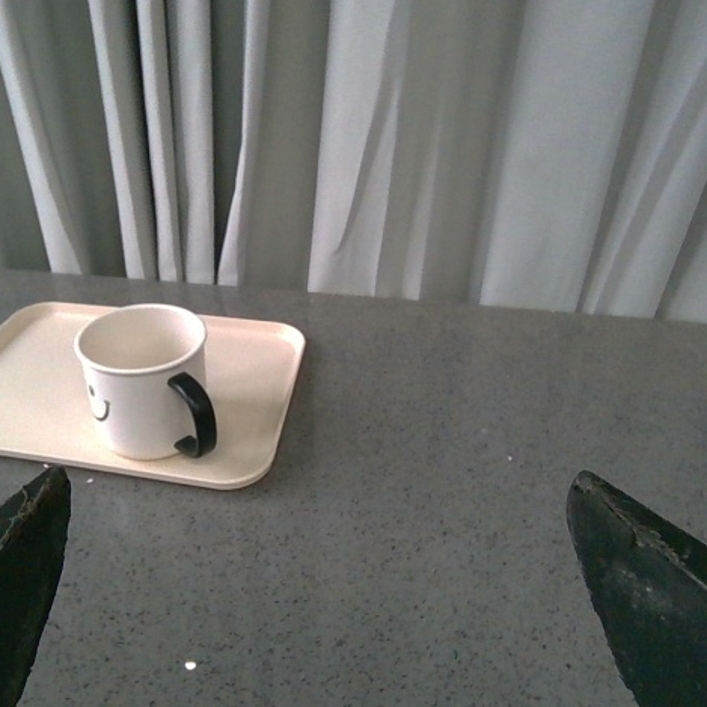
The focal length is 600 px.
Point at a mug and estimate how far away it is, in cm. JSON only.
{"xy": [142, 379], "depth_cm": 40.1}
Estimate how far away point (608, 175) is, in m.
0.535
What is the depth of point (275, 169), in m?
0.628
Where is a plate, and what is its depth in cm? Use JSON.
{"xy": [15, 392], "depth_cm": 51.8}
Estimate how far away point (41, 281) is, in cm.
71.4
